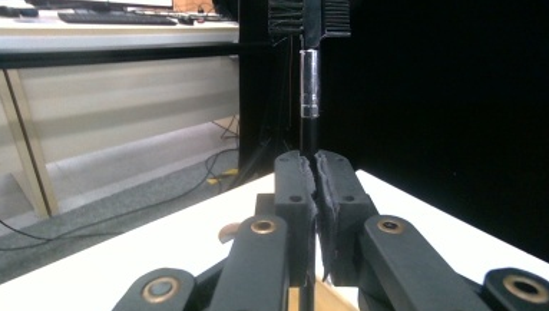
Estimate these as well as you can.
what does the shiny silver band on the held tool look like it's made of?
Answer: metal, by the look of it
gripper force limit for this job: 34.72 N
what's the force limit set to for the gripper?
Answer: 34.72 N
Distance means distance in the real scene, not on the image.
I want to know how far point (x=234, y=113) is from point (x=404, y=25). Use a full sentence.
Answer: Taking depth into account, point (x=234, y=113) and point (x=404, y=25) are 1147 mm apart.
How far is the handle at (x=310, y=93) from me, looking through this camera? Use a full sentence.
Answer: Measured from the camera, the handle at (x=310, y=93) is 103 mm away.
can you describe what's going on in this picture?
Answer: a dark two-fingered gripper is holding a slim tool upright over a white surface, with a small brush and comb at its top end. off to the left there's a pale desk with stuff on it and cables on the floor, and the right side of the background is mostly black.
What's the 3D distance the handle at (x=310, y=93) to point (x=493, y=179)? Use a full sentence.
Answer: Taking depth into account, the handle at (x=310, y=93) and point (x=493, y=179) are 888 mm apart.
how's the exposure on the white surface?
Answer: very bright, pretty much washed out
